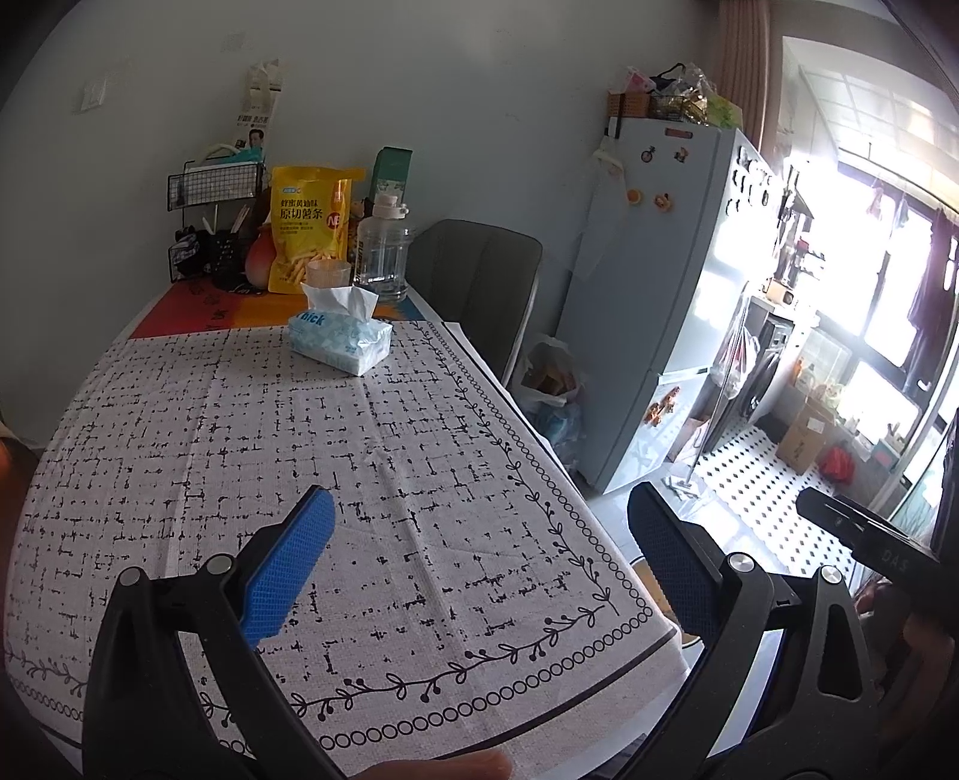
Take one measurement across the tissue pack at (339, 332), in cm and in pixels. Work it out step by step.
Physical size ≈ 11.9 cm
Edge pixels: (327, 365), (358, 287)
Size in pixels = √((358 - 327)² + (365 - 287)²) = 84 px
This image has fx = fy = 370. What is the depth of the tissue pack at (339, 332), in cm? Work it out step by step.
Distance = focal length × physical size / size in pixels = 370 × 11.9 / 84 = 52.4 cm
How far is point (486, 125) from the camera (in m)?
0.96
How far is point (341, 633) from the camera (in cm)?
21.0
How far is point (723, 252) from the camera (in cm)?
94.4
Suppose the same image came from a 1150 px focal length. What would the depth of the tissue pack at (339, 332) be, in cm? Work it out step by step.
Distance = focal length × physical size / size in pixels = 1150 × 11.9 / 84 = 162.9 cm
